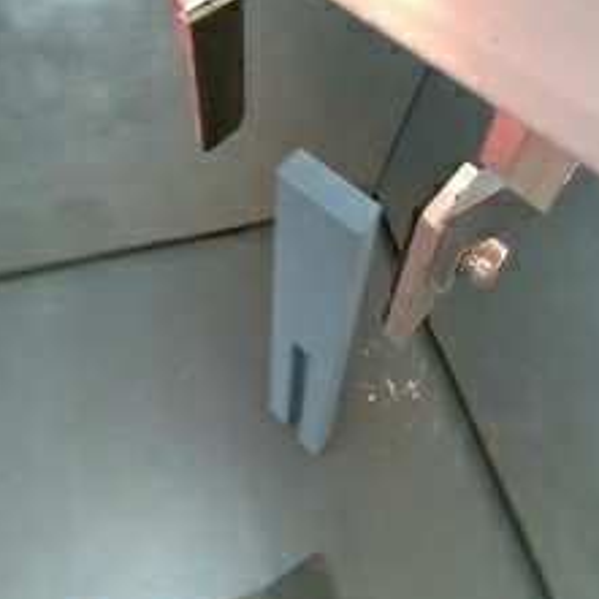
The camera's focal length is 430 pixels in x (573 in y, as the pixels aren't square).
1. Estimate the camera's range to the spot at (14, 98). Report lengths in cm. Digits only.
29.4
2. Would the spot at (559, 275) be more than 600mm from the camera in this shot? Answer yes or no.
no
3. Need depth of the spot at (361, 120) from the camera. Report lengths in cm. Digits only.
36.0
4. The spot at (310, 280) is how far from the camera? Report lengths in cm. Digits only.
18.5
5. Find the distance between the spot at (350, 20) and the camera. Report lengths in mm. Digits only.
343
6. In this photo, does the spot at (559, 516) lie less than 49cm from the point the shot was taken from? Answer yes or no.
yes
